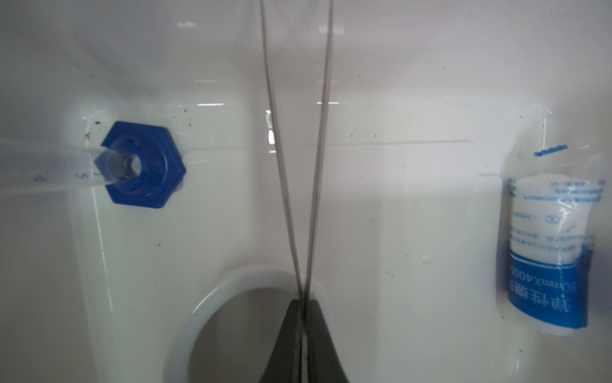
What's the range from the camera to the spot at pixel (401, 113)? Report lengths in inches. 4.7 inches.
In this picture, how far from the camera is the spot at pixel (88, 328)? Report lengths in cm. 11.1 centimeters.
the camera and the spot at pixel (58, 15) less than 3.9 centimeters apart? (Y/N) N.
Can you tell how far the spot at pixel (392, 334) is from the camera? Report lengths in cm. 14.0 centimeters.
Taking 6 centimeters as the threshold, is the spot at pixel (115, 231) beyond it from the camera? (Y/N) Y.
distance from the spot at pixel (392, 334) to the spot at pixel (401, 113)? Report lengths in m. 0.130 meters.
